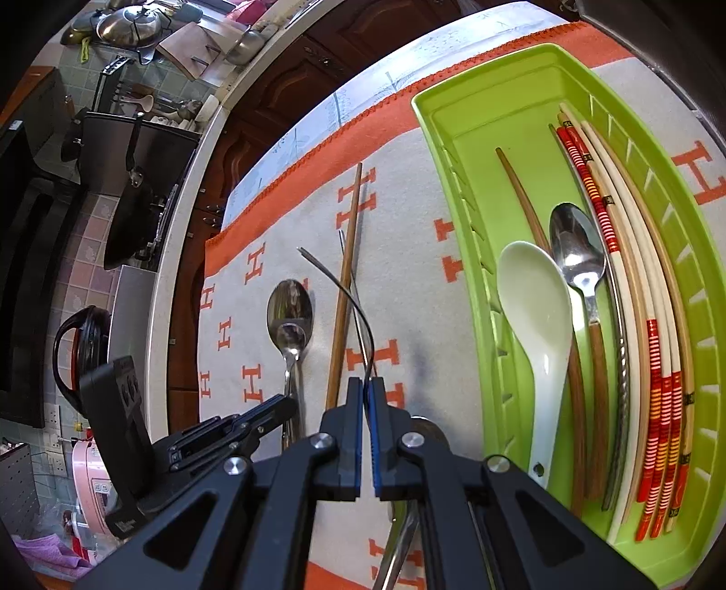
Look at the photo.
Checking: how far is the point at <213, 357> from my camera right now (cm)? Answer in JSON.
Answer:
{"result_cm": 36}
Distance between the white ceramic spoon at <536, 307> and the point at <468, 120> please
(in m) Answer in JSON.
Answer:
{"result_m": 0.14}
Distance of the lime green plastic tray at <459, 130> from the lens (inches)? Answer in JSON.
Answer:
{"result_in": 6}
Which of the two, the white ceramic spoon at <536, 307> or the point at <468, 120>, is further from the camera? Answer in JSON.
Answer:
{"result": "point at <468, 120>"}
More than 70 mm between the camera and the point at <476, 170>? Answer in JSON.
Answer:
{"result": true}
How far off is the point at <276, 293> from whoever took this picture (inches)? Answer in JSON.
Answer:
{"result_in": 9}
